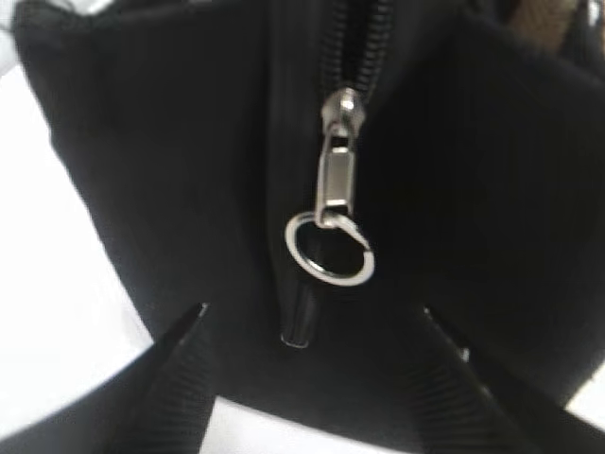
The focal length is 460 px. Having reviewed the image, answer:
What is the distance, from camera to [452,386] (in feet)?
0.28

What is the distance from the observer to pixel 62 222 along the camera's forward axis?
0.27 metres

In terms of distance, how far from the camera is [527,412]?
0.07 metres

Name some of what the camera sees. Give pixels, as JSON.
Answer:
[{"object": "zipper", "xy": [363, 47]}]

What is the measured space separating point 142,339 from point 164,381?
0.17 m

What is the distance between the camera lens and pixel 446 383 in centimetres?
9.0

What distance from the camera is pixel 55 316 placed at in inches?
9.43

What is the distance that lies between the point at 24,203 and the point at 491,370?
0.28 metres

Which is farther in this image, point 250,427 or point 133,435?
point 250,427

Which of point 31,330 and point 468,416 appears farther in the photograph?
point 31,330

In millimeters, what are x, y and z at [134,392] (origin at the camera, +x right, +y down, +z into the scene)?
(-28, 30, 78)

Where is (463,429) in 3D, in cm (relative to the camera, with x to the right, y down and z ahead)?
(2.7, 3.7, 8.0)

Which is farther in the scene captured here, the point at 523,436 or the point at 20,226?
the point at 20,226

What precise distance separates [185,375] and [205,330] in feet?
0.05

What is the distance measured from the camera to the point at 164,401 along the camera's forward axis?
0.08 meters

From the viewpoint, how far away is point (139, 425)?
0.229 feet

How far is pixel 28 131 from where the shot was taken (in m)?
0.31
